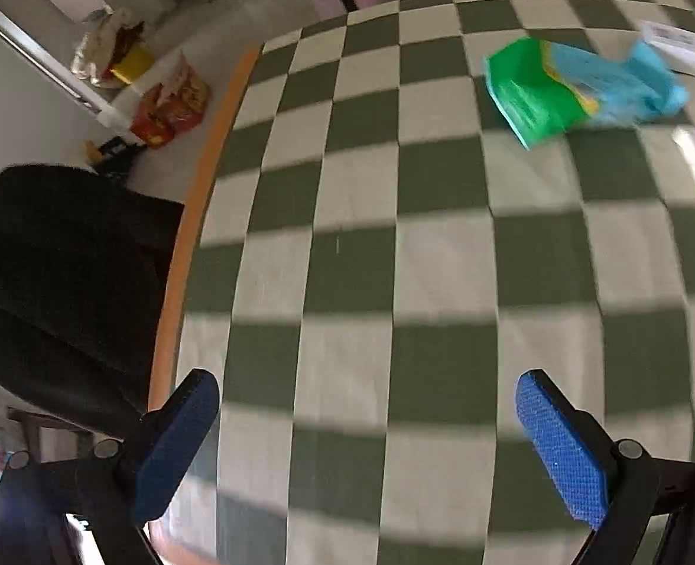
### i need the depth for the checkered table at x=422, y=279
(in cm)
24.9 centimetres.

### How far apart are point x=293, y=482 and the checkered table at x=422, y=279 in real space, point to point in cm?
17.7 centimetres.

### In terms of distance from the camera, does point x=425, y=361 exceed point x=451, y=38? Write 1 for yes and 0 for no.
0

